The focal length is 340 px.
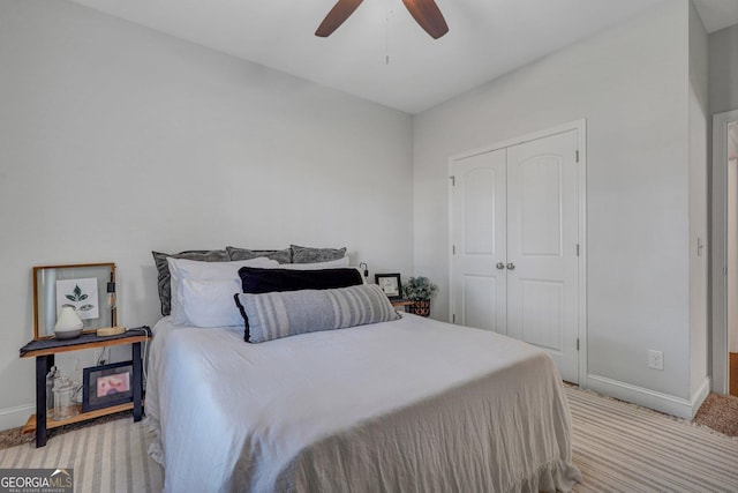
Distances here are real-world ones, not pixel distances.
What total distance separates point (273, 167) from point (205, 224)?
0.77 m

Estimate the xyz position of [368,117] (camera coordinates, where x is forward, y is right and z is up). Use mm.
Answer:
(3721, -6, 1404)

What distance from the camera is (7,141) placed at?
2.03 meters

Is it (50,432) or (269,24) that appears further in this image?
(269,24)

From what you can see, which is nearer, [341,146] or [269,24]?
[269,24]

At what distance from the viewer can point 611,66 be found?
251cm

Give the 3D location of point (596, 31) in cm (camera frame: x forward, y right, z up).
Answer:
(256, 170, 160)

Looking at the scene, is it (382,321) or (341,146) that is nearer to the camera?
(382,321)

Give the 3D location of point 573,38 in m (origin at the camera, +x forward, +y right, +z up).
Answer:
(2.64, 1.58, 1.60)

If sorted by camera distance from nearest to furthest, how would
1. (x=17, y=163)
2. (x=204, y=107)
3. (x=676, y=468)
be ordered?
(x=676, y=468), (x=17, y=163), (x=204, y=107)

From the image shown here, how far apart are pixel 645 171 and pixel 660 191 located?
0.17 metres

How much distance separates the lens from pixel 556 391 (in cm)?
157

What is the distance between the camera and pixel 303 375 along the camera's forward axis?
128 centimetres

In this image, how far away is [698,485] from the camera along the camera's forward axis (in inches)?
62.0

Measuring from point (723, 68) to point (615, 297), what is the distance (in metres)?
1.84

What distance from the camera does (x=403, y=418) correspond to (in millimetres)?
1061

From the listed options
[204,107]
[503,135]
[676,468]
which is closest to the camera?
[676,468]

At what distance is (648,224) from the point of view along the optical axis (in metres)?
2.33

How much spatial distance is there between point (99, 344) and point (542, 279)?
3.20m

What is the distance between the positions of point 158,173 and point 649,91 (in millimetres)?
3491

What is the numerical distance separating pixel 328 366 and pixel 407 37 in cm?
244

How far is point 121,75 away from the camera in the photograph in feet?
7.79

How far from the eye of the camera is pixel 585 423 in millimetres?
2133
